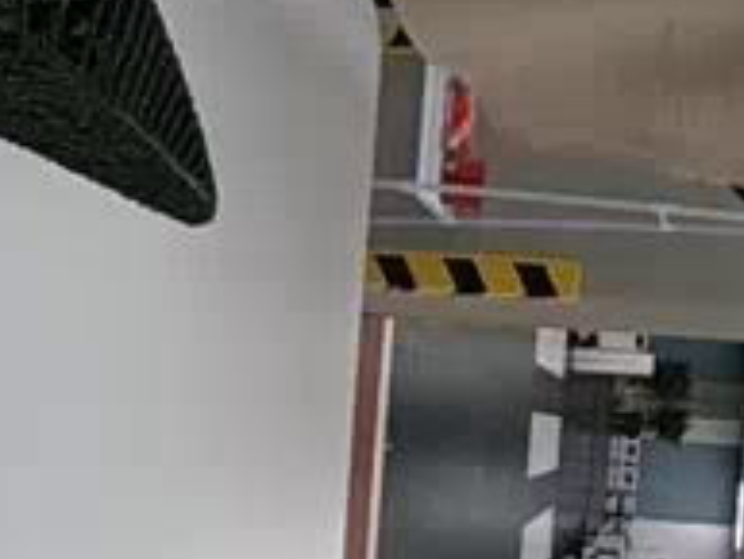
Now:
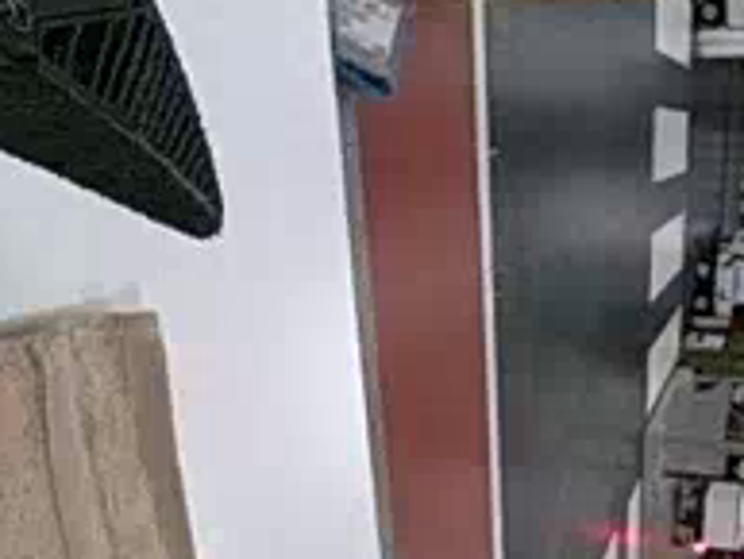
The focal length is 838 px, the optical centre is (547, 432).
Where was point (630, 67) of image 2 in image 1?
[511, 377]
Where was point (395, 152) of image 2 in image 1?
hidden
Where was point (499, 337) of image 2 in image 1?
out of view
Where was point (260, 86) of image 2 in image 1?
[308, 470]
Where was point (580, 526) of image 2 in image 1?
out of view
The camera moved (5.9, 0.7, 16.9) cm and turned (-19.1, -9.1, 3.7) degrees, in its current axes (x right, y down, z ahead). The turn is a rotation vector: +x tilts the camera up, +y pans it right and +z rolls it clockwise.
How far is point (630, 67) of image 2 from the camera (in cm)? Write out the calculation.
In image 1: (511, 377)
Lens distortion: small
Without the rotation = (511, 377) rotated by (19.1, 9.1, -3.7) degrees = (635, 75)
Disparity in y = 75 - 67 = 8 px, too small to triangulate
Depth by eye ≈ 528.7 cm
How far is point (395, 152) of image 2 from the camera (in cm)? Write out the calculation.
In image 1: hidden, so can't triangulate
Depth by eye ≈ 226.8 cm
